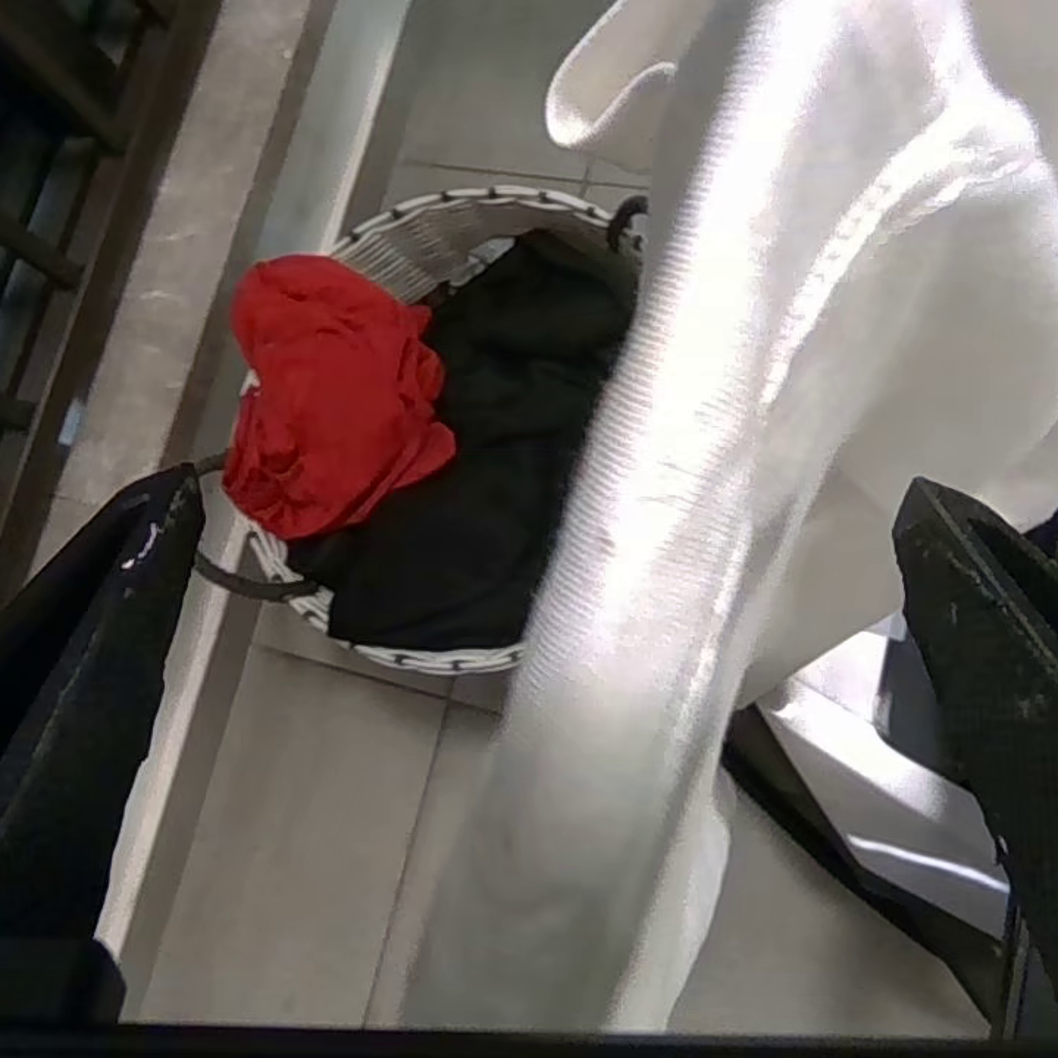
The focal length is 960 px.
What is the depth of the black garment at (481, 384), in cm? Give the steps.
True size ~ 31.2 cm
Endpoints: (387, 645), (536, 233)
Apparent size = sqrt((536 - 387)**2 + (645 - 233)**2) = 438 px
Depth = focal length * true size / apparent size = 960 * 31.2 / 438 = 68.4 cm
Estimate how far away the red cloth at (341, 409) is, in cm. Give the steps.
True size ~ 18.2 cm
Endpoints: (336, 529), (349, 269)
Apparent size = sqrt((349 - 336)**2 + (529 - 269)**2) = 260 px
Depth = focal length * true size / apparent size = 960 * 18.2 / 260 = 67.2 cm
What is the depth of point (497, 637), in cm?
68.4
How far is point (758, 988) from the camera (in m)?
0.871
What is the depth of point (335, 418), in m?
0.654
